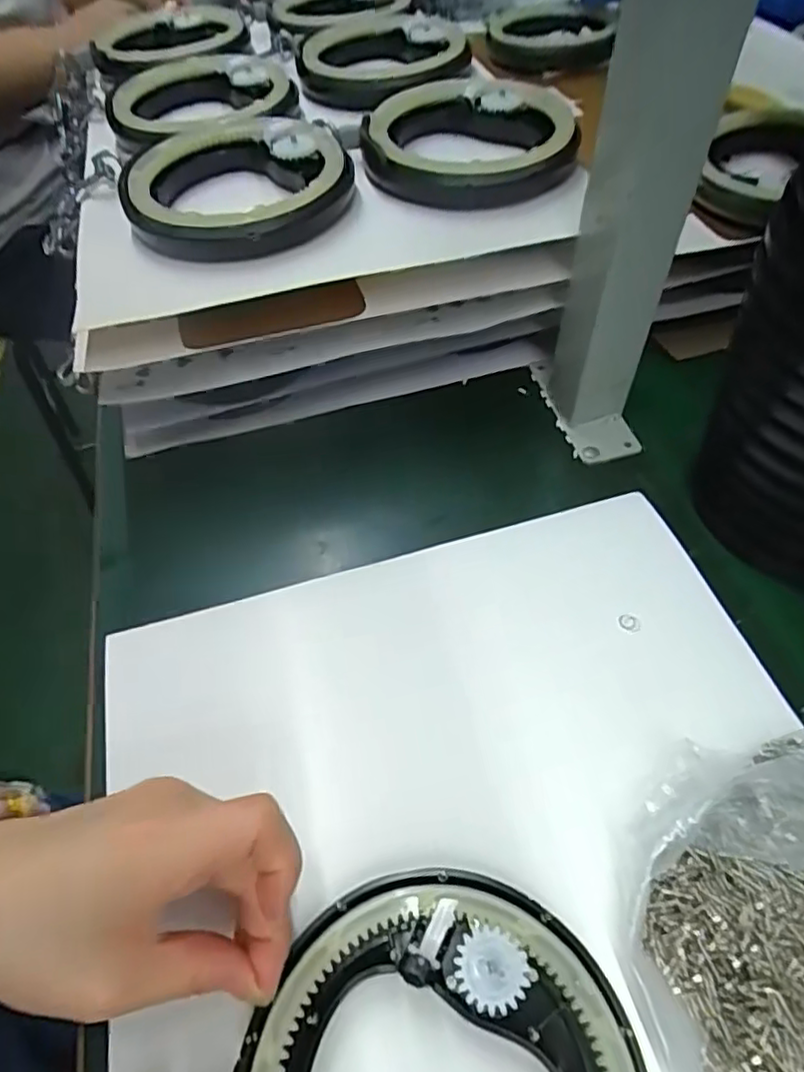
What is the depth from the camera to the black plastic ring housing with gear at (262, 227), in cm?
35.8
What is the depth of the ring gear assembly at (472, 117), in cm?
38.0
